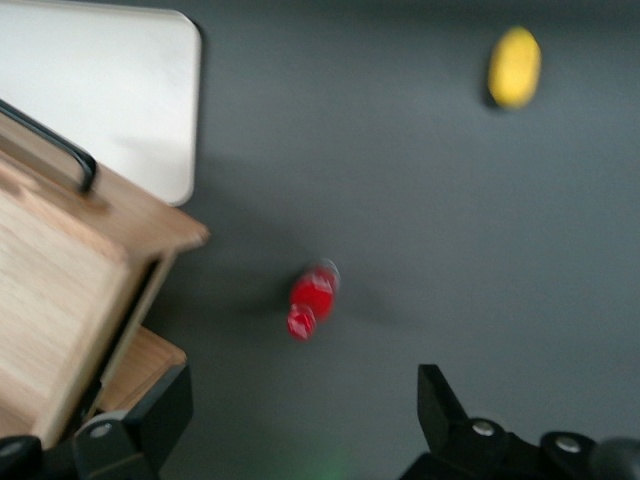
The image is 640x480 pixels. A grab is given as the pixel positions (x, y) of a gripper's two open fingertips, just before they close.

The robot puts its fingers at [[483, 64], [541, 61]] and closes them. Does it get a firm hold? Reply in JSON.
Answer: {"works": true}

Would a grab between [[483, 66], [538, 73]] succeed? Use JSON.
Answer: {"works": true}

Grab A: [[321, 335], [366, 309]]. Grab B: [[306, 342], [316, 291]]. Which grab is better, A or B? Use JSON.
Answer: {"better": "B", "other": "misses"}

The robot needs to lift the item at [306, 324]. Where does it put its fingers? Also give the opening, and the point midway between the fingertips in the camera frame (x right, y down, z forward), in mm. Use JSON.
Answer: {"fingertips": [[286, 306], [318, 325]], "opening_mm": 44, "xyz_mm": [-26, 90, 461]}

